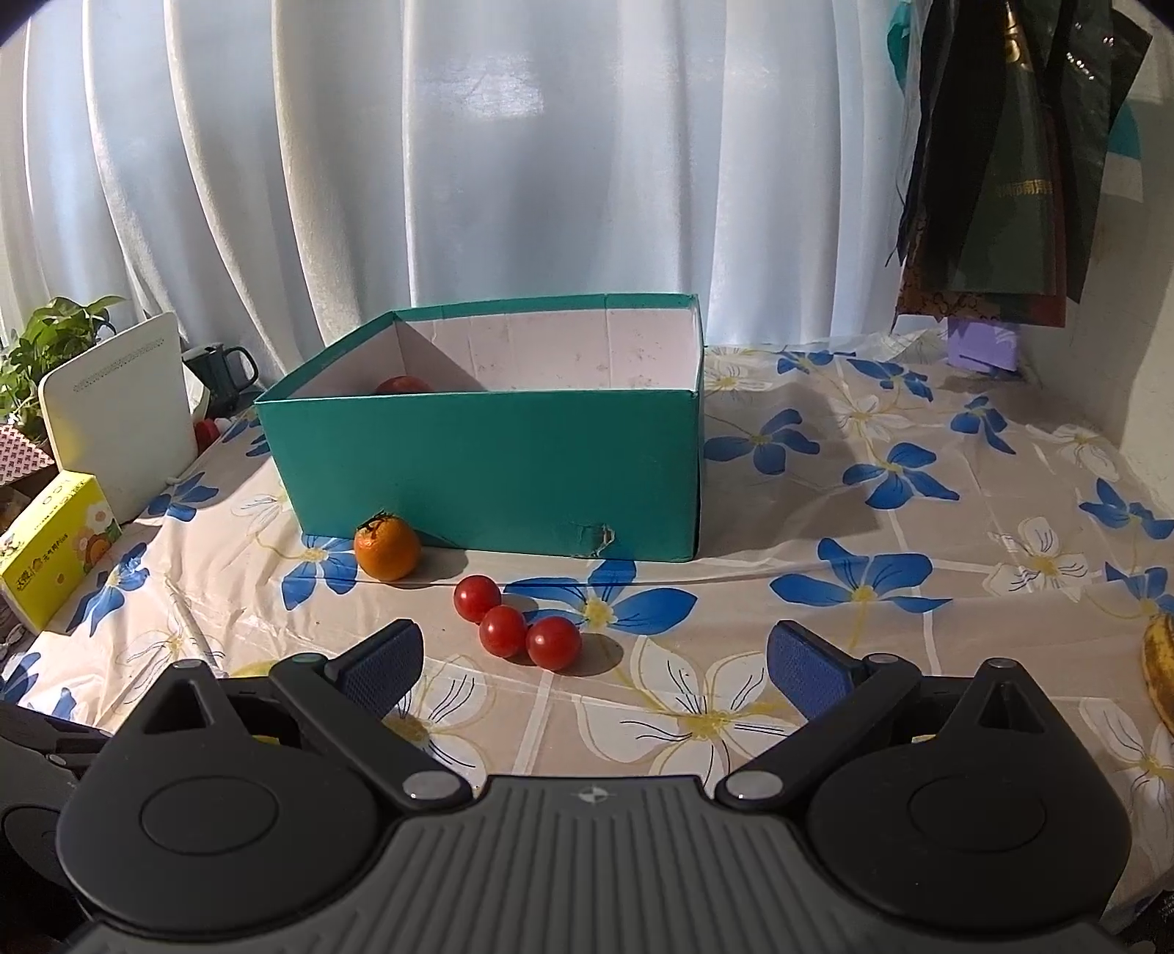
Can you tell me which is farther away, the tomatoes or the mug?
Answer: the mug
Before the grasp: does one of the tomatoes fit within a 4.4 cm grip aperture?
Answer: yes
